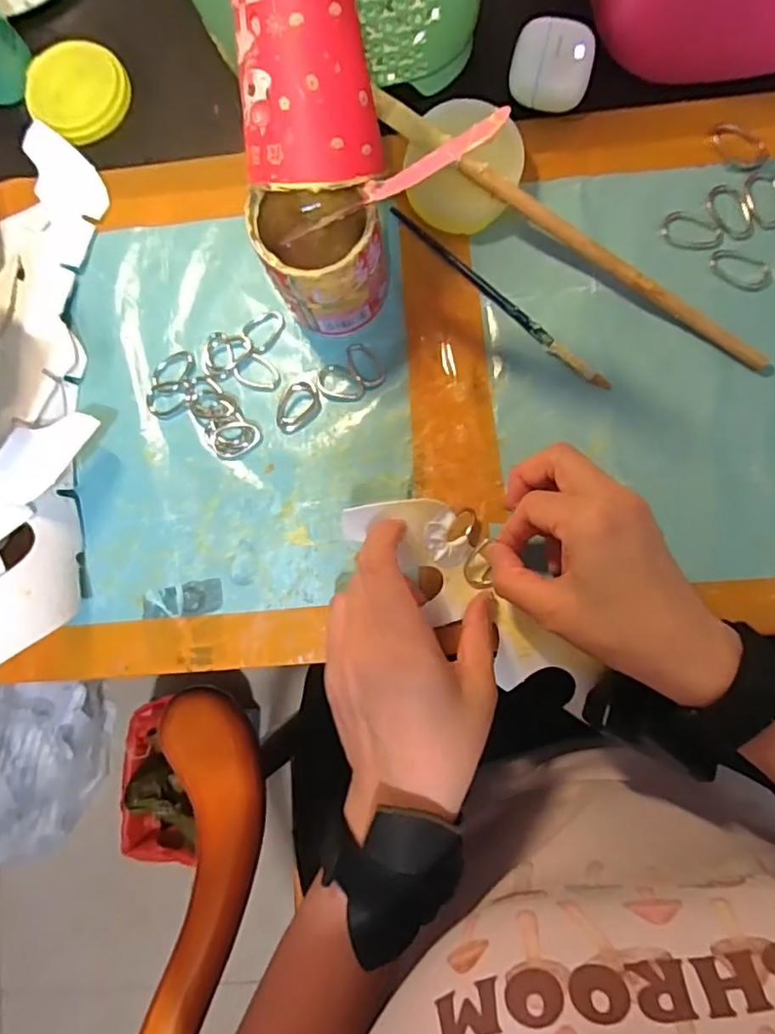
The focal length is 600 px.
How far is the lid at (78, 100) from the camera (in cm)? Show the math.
Edges: (24, 93), (132, 93)
Real size parallel to the image plane ≈ 6.9 cm
Apparent size = 132 − 24 = 108 px
Depth = focal length × real size / apparent size = 600 × 6.9 / 108 = 38.3 cm
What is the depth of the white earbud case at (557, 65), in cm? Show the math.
Edges: (550, 15), (550, 113)
Real size parallel to the image plane ≈ 5.8 cm
Apparent size = 113 − 15 = 98 px
Depth = focal length × real size / apparent size = 600 × 5.8 / 98 = 35.5 cm
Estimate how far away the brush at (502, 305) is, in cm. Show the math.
Edges: (391, 211), (605, 389)
Real size parallel to the image plane ≈ 16.5 cm
Apparent size = √((605 − 391)² + (389 − 211)²) = 278 px
Depth = focal length × real size / apparent size = 600 × 16.5 / 278 = 35.6 cm
